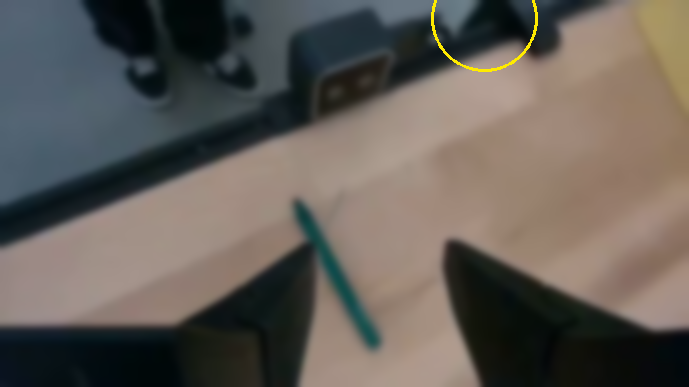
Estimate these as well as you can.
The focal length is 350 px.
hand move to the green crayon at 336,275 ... Left: 1.6cm, down: 4.8cm, forward: 5.9cm
